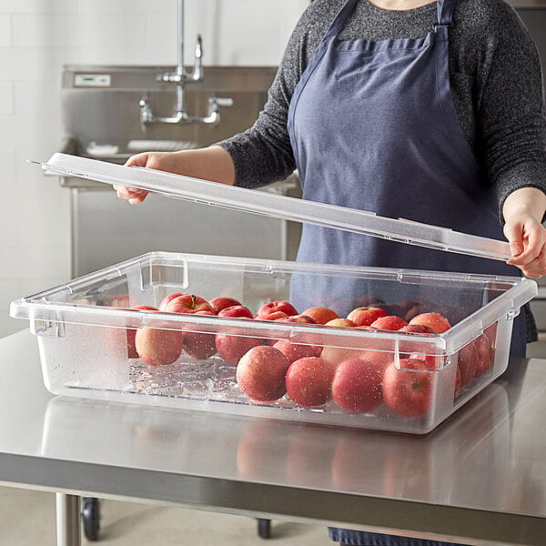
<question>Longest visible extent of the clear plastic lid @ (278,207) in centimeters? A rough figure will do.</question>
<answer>Physically, the clear plastic lid @ (278,207) is about 62 cm in length.</answer>
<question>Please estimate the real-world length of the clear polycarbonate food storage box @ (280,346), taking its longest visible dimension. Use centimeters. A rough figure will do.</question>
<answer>A ruler laid along the clear polycarbonate food storage box @ (280,346) would read about 65 cm.</answer>
